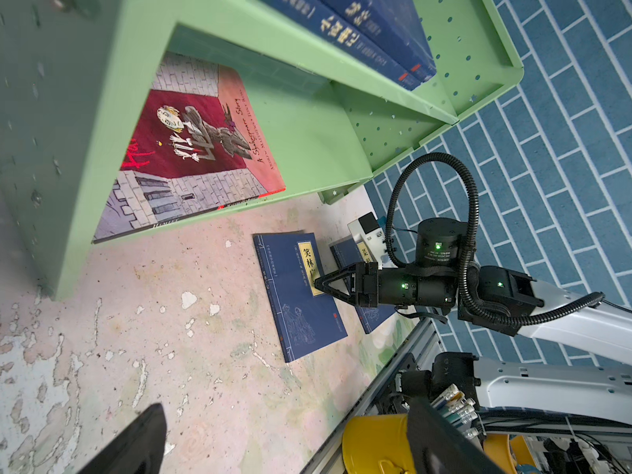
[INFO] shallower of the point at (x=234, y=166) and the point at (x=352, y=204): the point at (x=234, y=166)
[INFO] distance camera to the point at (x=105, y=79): 6.8 centimetres
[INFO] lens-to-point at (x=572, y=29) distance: 62.4 centimetres
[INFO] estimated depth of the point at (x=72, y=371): 20.2 centimetres
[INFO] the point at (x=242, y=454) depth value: 28.3 centimetres
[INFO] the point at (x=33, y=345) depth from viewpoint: 19.0 centimetres
